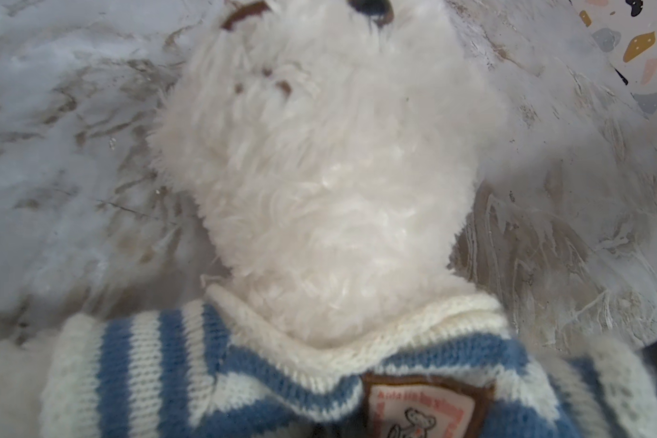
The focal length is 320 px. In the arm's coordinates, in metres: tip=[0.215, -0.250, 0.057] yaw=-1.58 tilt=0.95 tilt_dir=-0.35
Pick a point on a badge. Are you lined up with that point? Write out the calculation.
Badge: pixel (420, 430)
Spot straight below the gripper: (284, 421)
Gap right in the image ~ 0.011 m
Gap up in the image ~ 0.002 m
Image right, in the arm's axes = (cos(yaw), sin(yaw)) = (cos(-1.58), sin(-1.58)) = (-0.009, -1.000)
Image up, in the arm's axes = (-sin(yaw), cos(yaw)) = (1.000, -0.009)
Move = gap right * image right + gap up * image up = 0.011 * (-0.009, -1.000) + 0.002 * (1.000, -0.009) = (0.002, -0.011) m
New position = tip + move = (0.215, -0.250) + (0.002, -0.011) = (0.217, -0.261) m
Length of the move = sqrt(0.002**2 + (-0.011)**2) = 0.011 m
Lined up (within 0.02 m)? 0.011 < 0.02, so yes
